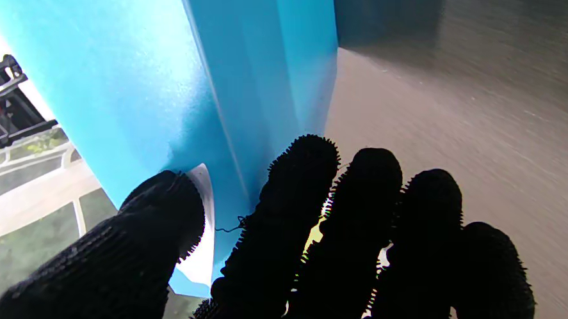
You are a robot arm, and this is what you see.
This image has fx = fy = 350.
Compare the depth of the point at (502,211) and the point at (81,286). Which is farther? the point at (502,211)
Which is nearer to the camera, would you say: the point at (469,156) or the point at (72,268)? the point at (72,268)
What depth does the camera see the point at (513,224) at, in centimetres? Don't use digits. twenty-seven centimetres
